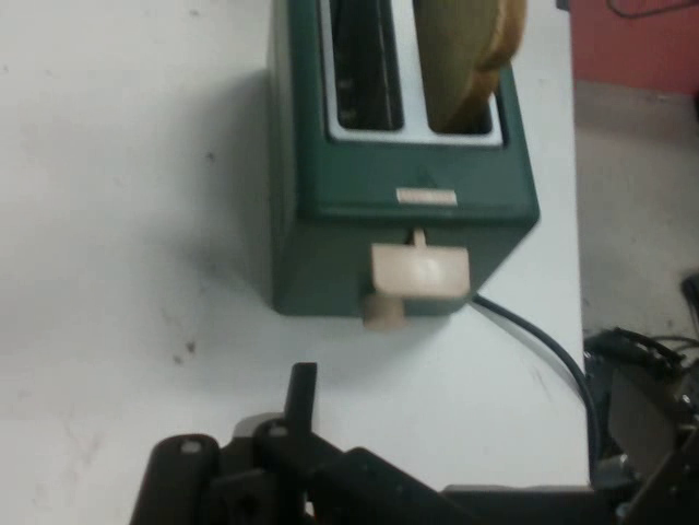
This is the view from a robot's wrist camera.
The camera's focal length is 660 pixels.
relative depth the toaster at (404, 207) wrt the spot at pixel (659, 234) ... -82.4 cm
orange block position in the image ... not found
